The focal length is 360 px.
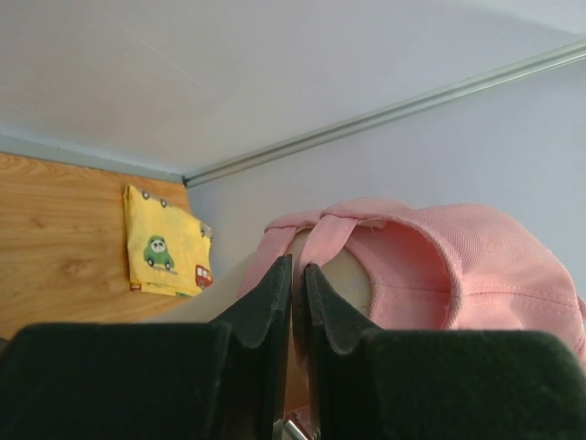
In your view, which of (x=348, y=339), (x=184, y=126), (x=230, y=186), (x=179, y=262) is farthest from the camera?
(x=230, y=186)

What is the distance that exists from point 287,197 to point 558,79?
2.034 ft

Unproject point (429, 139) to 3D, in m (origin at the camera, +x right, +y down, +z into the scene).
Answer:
(0.288, -0.183, 0.782)

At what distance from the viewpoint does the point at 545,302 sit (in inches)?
6.61

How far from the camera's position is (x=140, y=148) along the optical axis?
2.073 ft

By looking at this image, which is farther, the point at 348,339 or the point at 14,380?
the point at 348,339

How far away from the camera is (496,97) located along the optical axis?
2.465ft

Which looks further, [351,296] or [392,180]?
[392,180]

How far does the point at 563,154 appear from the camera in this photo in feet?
2.379

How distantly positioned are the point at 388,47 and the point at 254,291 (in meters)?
0.511

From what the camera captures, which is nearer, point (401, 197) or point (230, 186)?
point (401, 197)

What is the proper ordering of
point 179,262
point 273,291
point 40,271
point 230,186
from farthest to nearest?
point 230,186
point 179,262
point 40,271
point 273,291

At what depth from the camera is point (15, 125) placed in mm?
437

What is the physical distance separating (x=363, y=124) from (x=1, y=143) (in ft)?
2.103

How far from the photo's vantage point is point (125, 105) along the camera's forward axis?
468mm

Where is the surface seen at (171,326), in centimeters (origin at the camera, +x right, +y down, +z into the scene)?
(-1.2, 1.0, 3.5)

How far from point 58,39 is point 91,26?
35 millimetres

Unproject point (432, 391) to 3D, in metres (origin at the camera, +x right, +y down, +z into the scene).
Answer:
(0.012, 0.015, 0.031)

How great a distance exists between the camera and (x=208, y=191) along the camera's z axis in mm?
898

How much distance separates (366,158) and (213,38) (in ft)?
1.639

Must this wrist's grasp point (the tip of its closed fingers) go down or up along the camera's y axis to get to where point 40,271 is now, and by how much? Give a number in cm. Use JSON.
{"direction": "down", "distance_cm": 4.1}

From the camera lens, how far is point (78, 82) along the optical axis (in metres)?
0.387

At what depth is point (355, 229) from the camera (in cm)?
17.1

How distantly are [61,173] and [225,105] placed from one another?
0.841ft

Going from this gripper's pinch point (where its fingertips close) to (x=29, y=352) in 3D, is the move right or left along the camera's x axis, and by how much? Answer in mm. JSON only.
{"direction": "left", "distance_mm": 24}

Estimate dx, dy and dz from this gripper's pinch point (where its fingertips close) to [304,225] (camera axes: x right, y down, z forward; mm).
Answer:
(3, -18, 16)

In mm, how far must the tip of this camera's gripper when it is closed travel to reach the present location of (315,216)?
30
